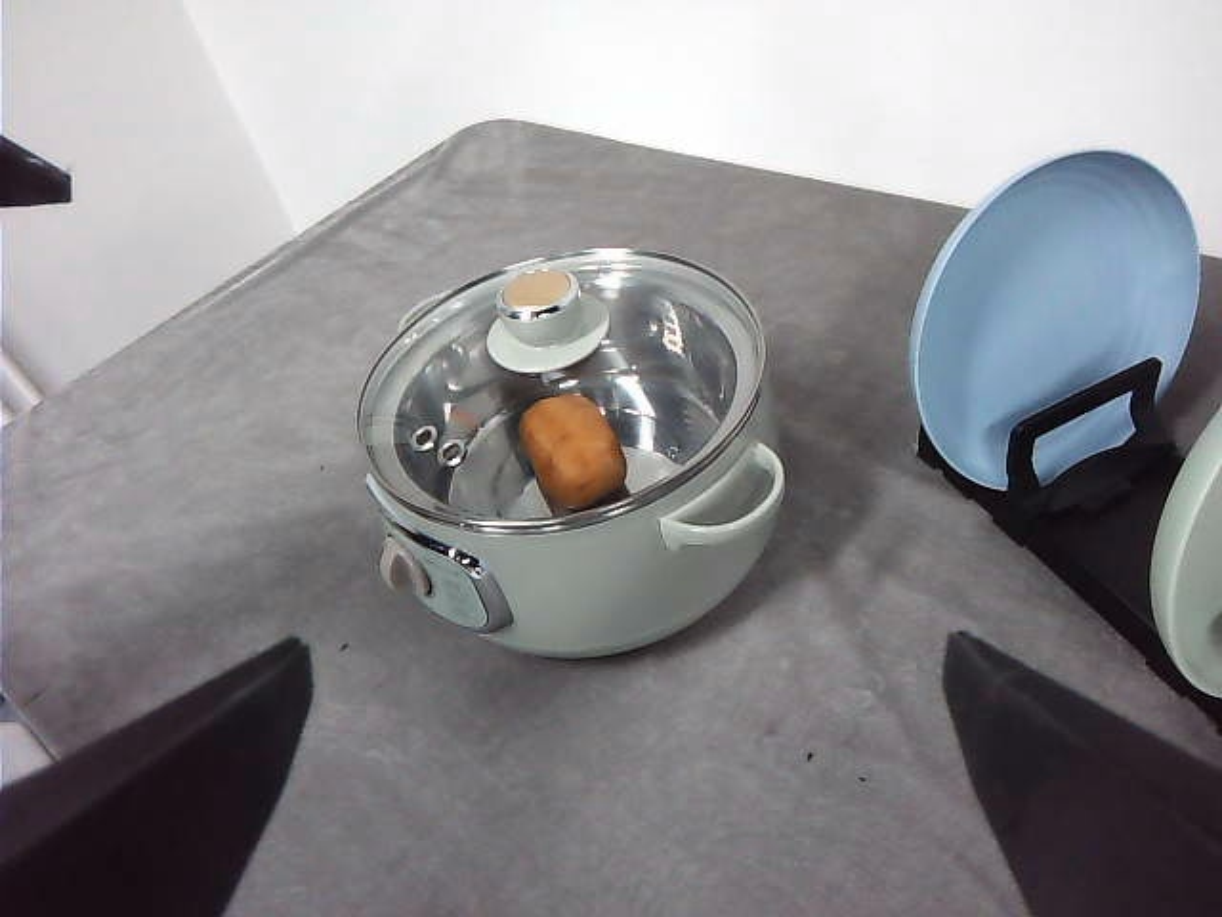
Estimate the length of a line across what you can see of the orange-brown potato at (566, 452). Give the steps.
Actual size ≈ 5.3 cm
Edge pixels: (534, 466), (613, 433)
Apparent size = √((613 − 534)² + (466 − 433)²) = 86 px
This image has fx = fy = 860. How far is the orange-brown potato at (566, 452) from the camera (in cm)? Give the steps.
Depth = focal length × actual size ÷ apparent size = 860 × 5.3 ÷ 86 = 53.0 cm
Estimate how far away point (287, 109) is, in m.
1.40
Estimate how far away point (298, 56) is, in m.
1.28
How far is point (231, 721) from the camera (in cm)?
9.1
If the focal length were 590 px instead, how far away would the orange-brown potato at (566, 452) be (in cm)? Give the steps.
Depth = focal length × actual size ÷ apparent size = 590 × 5.3 ÷ 86 = 36.4 cm
